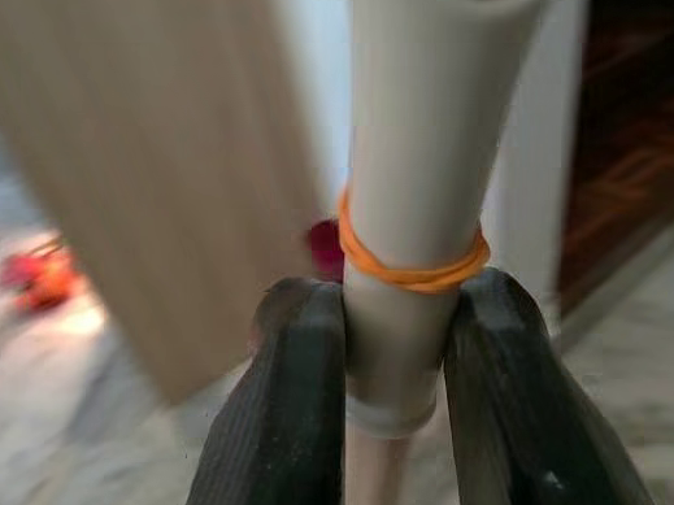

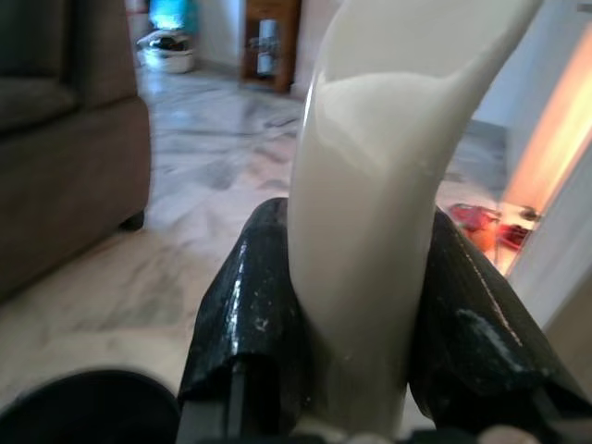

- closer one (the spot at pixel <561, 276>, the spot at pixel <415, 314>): The spot at pixel <415, 314>.
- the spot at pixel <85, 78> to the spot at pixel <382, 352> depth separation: 0.813 meters.
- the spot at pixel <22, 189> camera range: 0.811 meters.
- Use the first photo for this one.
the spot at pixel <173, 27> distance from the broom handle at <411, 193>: 0.859 meters.
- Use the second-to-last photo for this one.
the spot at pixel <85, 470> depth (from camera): 1.035 meters.
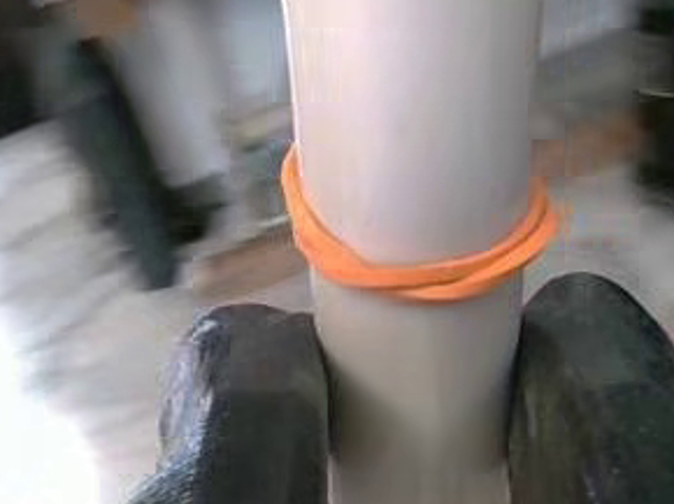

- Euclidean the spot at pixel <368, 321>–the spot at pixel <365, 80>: 0.022 meters.
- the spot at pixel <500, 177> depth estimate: 0.077 meters.
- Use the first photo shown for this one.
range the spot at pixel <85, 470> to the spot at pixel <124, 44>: 0.789 meters.
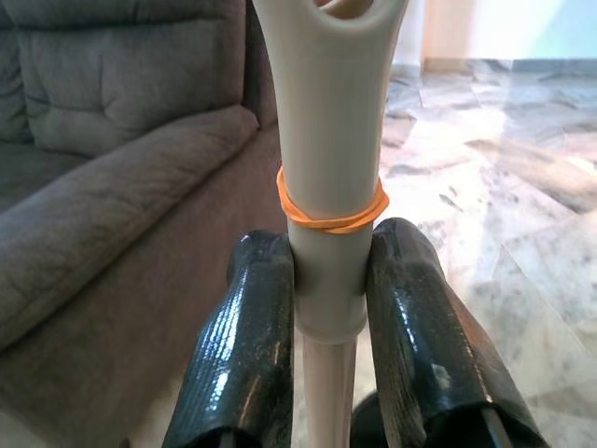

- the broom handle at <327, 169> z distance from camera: 0.072 meters.
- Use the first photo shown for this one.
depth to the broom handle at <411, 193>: 0.068 meters.
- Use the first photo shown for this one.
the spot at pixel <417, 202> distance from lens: 0.069 meters.
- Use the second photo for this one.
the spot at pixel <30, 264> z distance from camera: 0.896 meters.
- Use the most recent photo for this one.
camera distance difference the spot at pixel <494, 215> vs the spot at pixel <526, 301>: 0.301 meters.
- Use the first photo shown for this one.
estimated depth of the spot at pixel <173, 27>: 0.819 meters.
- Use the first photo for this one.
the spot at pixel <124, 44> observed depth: 0.807 meters.
